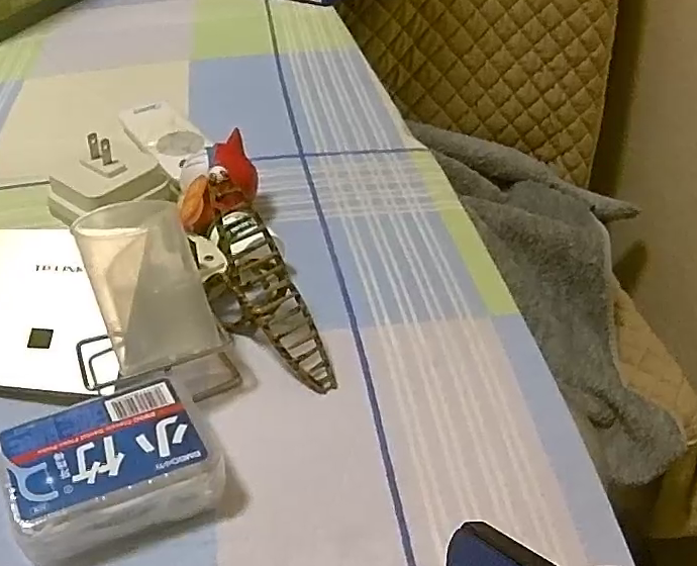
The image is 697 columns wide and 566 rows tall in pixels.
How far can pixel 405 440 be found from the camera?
0.33 m

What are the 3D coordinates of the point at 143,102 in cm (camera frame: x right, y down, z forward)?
(-15.6, -14.3, 56.5)

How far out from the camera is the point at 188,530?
28.3 centimetres

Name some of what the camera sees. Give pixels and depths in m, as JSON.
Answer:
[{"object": "blue-labelled plastic case", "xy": [109, 475], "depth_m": 0.265}, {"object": "checked tablecloth", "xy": [304, 557], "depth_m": 0.279}]

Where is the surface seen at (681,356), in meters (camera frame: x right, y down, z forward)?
(0.462, 0.090, 0.966)

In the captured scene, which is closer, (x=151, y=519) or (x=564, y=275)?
(x=151, y=519)

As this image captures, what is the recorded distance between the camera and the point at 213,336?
1.072ft

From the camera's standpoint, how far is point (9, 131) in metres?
0.53

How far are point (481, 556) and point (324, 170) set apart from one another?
398 mm

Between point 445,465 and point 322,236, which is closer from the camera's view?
point 445,465

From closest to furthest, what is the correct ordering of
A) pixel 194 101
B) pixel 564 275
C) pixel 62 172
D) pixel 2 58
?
pixel 62 172 → pixel 194 101 → pixel 2 58 → pixel 564 275

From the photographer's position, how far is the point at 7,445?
10.71 inches

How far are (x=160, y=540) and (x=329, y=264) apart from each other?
0.19m

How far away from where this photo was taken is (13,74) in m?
0.61

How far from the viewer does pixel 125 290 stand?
1.060 feet

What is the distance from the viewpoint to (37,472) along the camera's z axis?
262 mm

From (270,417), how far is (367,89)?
342 mm

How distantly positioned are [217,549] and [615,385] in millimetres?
575
